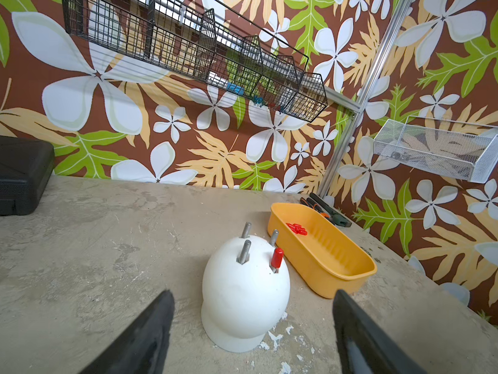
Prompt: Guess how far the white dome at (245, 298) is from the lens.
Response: The white dome at (245, 298) sits about 234 mm away.

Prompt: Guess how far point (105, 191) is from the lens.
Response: Point (105, 191) sits about 477 mm away.

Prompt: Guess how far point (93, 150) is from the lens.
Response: Point (93, 150) sits about 524 mm away.

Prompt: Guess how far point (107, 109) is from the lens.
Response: Point (107, 109) sits about 503 mm away.

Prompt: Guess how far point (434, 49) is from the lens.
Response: Point (434, 49) sits about 672 mm away.

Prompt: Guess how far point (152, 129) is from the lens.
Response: Point (152, 129) sits about 565 mm away.

